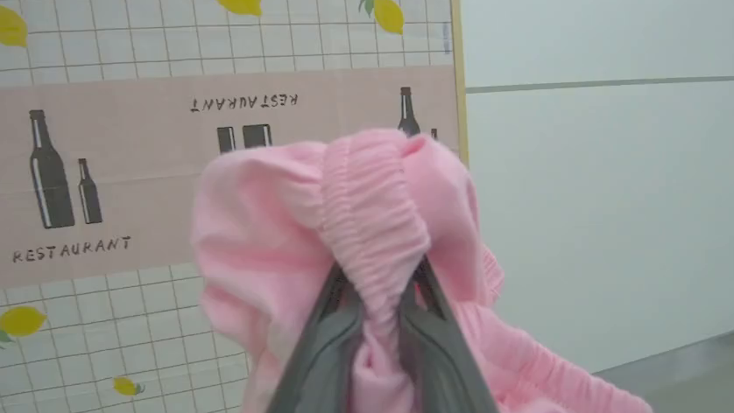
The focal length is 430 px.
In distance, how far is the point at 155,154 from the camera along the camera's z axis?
0.491 meters

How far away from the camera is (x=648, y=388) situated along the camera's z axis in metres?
1.191

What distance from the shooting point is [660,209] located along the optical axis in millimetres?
1141

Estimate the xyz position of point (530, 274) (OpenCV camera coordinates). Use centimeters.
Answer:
(40.8, 16.8, 106.5)

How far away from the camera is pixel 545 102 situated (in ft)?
3.381

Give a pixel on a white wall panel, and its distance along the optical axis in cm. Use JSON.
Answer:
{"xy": [617, 147], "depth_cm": 109.8}

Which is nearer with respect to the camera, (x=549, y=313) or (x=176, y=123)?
(x=176, y=123)

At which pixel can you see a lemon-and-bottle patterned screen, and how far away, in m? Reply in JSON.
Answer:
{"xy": [66, 147], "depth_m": 0.469}

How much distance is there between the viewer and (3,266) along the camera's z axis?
461mm

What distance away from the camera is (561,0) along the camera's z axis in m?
1.037

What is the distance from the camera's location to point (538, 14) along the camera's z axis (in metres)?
0.992

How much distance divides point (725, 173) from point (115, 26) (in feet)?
4.404

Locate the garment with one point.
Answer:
[347, 208]

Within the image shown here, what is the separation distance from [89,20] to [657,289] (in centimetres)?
135.8

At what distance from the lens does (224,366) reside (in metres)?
0.520

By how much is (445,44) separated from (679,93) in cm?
90.3

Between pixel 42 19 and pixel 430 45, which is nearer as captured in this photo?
pixel 42 19

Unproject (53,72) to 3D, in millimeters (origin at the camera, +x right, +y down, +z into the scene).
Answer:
(-346, -149, 465)

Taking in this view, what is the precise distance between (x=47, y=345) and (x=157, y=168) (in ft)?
0.821

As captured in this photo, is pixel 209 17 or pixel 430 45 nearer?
pixel 209 17
